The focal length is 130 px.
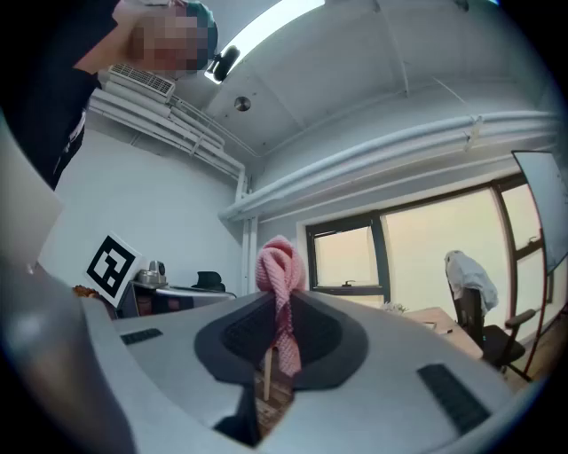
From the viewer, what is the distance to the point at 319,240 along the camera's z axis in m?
1.80

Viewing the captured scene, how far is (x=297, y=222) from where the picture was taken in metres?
1.70

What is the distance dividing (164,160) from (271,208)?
1674 mm

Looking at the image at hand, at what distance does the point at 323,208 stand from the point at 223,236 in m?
1.49

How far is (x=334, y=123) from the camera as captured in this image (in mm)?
1497

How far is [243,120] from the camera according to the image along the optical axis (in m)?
1.70

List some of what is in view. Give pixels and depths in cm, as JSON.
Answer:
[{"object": "cloth", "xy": [280, 288], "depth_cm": 10.2}]

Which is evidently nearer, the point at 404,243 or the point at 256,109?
the point at 404,243

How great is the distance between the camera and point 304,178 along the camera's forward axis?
3.752 feet

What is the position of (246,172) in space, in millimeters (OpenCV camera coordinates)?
(-673, -982, 2320)

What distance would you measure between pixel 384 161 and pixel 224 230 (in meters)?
2.14

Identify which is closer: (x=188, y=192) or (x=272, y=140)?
(x=188, y=192)

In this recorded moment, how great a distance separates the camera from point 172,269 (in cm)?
130.9

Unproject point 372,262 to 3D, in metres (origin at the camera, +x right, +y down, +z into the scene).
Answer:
(1.014, 0.410, 1.339)

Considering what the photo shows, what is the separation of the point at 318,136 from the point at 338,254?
1.60 m

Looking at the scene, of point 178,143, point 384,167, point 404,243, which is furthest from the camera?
point 178,143

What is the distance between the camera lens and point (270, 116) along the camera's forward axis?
1.68m

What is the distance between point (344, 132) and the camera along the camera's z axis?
1378 mm
